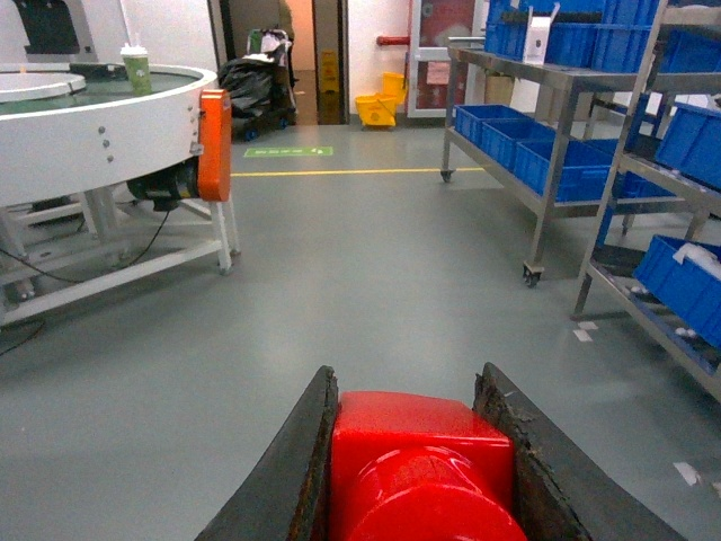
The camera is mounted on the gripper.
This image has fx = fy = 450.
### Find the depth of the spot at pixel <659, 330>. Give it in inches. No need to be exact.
54in

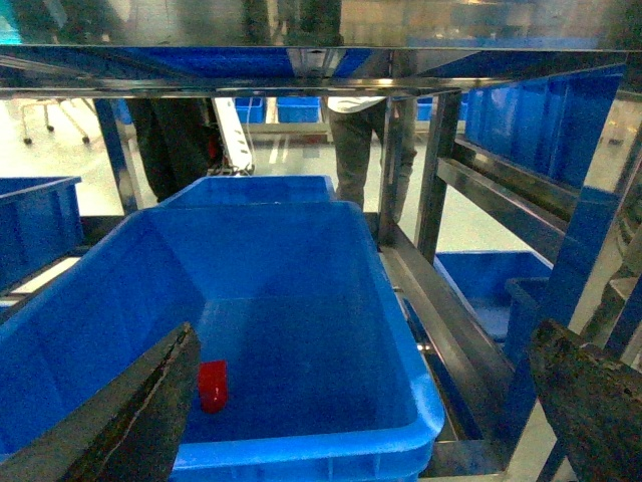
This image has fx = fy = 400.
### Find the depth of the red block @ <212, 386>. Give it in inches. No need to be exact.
17in

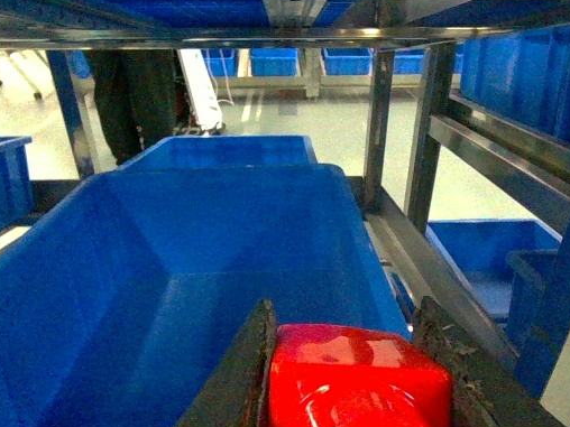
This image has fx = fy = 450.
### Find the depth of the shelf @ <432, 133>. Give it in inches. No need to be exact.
37in

